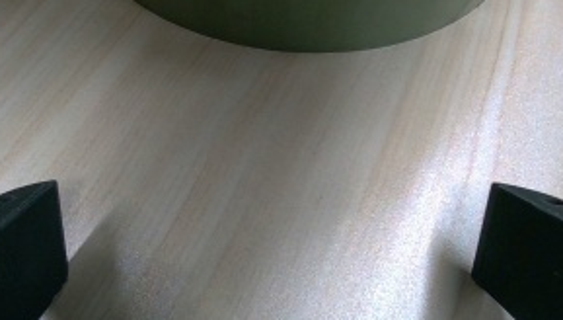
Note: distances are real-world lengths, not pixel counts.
- point [519, 86] → point [160, 180] length: 0.105 metres
- point [519, 86] z distance from camera: 0.130 metres
- camera-to-point [160, 180] distance: 0.104 metres
